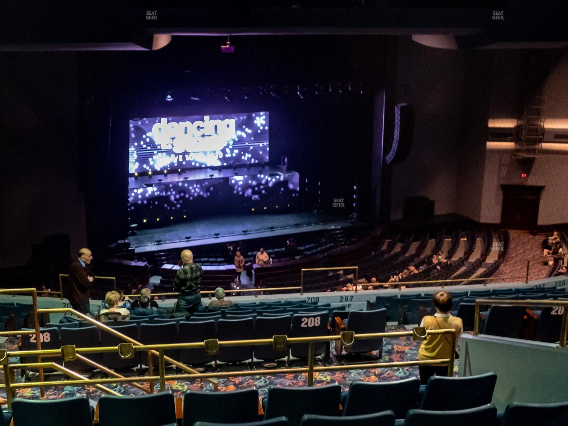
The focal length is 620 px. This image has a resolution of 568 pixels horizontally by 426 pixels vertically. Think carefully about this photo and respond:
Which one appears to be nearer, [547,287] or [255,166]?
[547,287]

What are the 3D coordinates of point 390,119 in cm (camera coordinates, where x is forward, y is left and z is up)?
(2115, -356, 316)

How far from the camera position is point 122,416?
14.2 feet

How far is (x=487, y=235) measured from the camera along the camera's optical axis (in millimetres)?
21226

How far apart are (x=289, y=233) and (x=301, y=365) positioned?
523 inches

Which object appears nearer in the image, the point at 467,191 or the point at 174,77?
the point at 174,77

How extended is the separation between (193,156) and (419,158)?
8.29 meters

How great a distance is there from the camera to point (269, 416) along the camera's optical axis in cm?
453

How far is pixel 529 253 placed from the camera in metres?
20.0

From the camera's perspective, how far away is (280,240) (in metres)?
20.1

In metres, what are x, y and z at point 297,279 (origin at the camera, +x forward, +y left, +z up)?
(17.84, -0.36, -1.90)

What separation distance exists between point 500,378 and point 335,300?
5.49 metres

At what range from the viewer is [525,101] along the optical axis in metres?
21.1

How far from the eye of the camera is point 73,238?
1875 centimetres

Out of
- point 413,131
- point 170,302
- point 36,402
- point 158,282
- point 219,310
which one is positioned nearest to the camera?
point 36,402

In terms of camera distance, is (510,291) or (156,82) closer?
(510,291)

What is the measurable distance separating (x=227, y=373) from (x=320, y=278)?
12.5m

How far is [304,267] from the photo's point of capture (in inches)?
726

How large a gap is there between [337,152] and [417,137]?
3113 millimetres

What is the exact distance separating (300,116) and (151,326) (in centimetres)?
1634

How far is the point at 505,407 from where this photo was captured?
16.2 feet

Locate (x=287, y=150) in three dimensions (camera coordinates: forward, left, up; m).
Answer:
(22.69, -0.11, 2.28)

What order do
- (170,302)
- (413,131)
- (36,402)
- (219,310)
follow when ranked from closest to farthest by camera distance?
(36,402), (219,310), (170,302), (413,131)
